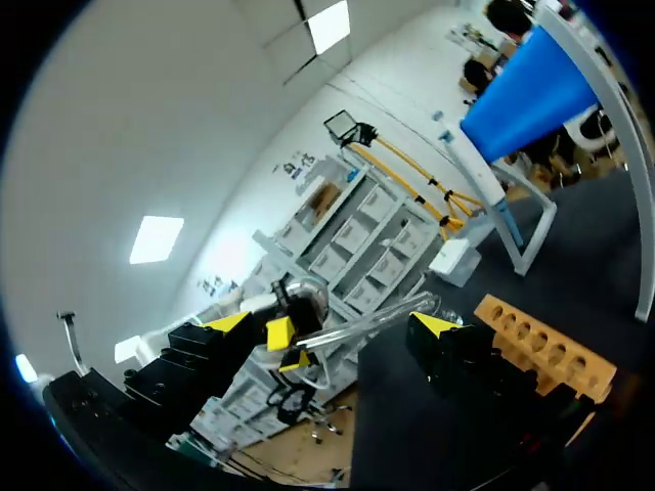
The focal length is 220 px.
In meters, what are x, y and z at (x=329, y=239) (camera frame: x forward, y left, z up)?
(2.333, 0.026, -0.009)

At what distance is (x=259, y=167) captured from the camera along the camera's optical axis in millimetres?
2515

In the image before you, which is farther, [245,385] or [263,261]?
[245,385]

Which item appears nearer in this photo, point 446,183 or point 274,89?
point 274,89

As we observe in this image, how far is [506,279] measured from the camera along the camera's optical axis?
316 millimetres

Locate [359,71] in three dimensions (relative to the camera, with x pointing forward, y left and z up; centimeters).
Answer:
(234.1, -39.7, 235.5)

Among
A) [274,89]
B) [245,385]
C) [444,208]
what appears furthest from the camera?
[245,385]

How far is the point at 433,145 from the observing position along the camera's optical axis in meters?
2.178

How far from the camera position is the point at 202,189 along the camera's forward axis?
6.689 ft

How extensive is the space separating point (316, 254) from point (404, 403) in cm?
207.2

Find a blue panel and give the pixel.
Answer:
(527,93)

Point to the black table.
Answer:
[379, 439]

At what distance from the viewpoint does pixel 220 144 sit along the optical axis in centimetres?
182.5

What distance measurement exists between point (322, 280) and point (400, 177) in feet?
4.528

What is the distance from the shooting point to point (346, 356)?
1.912 metres

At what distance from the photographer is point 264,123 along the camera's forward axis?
2.131m

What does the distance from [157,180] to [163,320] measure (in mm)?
2899

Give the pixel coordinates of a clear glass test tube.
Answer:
(368, 321)

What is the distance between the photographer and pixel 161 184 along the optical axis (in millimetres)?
1465

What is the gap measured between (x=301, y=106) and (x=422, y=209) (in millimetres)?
1980
